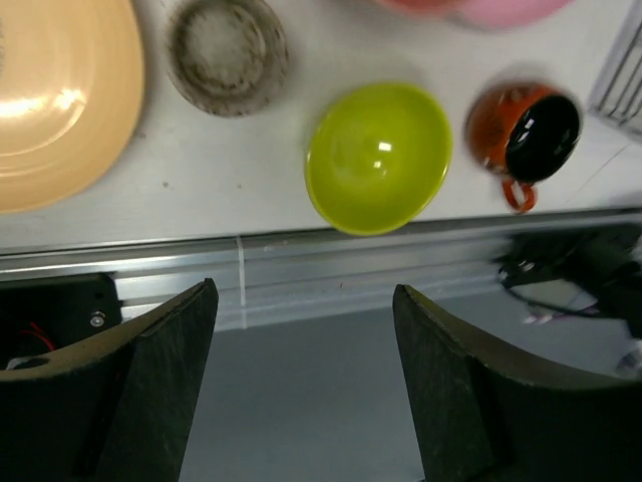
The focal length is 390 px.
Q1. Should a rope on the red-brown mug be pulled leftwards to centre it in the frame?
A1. yes

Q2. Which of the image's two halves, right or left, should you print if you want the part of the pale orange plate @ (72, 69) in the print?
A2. left

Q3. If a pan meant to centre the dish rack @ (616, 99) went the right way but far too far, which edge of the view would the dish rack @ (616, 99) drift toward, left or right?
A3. left

